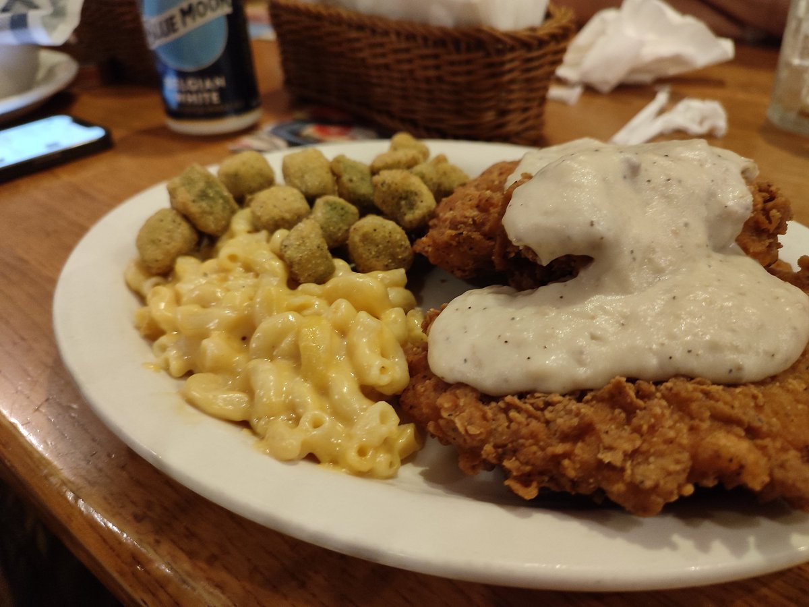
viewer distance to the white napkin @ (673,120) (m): 0.489
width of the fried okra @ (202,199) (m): 0.019
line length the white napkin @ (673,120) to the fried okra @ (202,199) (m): 0.297
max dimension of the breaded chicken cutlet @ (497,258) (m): 0.132
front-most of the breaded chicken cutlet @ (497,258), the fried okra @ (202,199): breaded chicken cutlet
